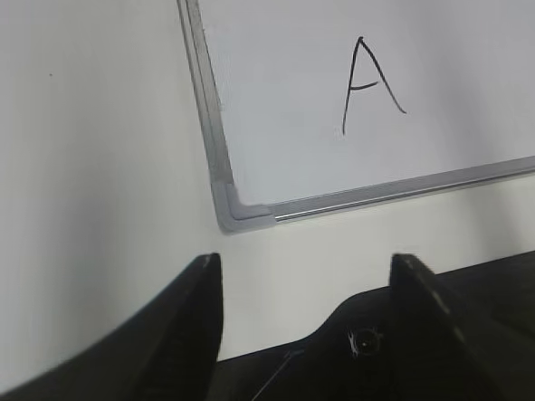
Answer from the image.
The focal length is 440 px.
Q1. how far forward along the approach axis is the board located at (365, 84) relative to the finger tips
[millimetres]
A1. 346

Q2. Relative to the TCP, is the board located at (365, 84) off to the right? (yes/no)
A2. yes

